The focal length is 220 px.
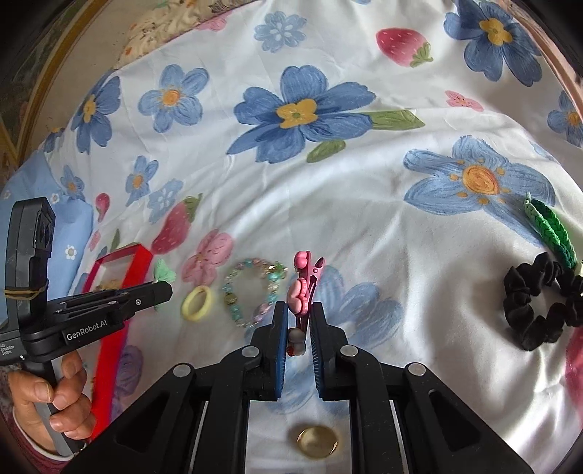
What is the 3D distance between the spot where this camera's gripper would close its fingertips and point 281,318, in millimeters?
27

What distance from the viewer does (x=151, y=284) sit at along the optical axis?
16.7cm

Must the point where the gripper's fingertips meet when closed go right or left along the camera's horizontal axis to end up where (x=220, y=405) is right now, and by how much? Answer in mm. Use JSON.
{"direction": "left", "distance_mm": 23}

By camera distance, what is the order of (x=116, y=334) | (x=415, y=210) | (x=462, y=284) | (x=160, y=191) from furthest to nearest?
(x=160, y=191)
(x=116, y=334)
(x=415, y=210)
(x=462, y=284)

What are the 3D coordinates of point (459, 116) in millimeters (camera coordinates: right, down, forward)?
(248, -202, 226)

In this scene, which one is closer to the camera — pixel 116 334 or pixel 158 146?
pixel 116 334

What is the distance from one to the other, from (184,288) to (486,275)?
27.9 cm

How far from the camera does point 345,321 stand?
5.52 inches

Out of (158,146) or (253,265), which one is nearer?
(253,265)

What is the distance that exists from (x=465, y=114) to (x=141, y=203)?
2.195ft

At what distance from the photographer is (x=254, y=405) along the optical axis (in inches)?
4.78

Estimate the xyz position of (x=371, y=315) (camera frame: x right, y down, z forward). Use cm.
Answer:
(4.8, 4.2, 13.5)

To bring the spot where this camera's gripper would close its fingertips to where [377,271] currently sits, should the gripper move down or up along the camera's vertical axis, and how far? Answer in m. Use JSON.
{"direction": "up", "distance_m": 0.022}

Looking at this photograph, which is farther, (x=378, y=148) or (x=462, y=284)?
(x=378, y=148)

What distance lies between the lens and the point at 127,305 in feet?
0.422

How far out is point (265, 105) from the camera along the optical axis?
1.247 ft

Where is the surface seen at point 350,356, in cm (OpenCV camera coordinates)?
(2.0, 4.0, 7.5)

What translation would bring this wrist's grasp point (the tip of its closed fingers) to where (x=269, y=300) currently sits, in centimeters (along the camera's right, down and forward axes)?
(-2.2, 0.4, 4.3)

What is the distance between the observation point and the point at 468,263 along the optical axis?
12.0cm

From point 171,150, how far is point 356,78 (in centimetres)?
43.7

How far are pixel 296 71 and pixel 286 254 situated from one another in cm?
39.1

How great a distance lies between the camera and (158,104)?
35.8 cm

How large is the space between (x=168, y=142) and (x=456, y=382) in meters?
0.610

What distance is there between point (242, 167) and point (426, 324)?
1.039 feet

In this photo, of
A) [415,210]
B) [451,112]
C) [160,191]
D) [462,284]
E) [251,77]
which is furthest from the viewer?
[160,191]

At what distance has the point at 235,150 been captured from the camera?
37.4 centimetres

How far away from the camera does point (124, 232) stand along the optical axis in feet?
1.367
